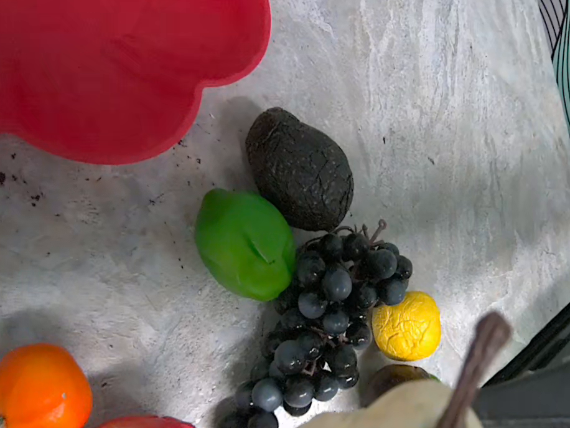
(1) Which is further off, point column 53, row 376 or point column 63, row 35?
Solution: point column 63, row 35
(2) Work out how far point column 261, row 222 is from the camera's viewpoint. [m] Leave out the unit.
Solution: 0.247
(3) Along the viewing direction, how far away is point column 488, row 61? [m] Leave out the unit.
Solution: 0.468
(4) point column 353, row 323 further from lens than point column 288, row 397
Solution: Yes
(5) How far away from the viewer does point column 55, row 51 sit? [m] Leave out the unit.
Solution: 0.263
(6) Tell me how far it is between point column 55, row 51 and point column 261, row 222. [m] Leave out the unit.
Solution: 0.133
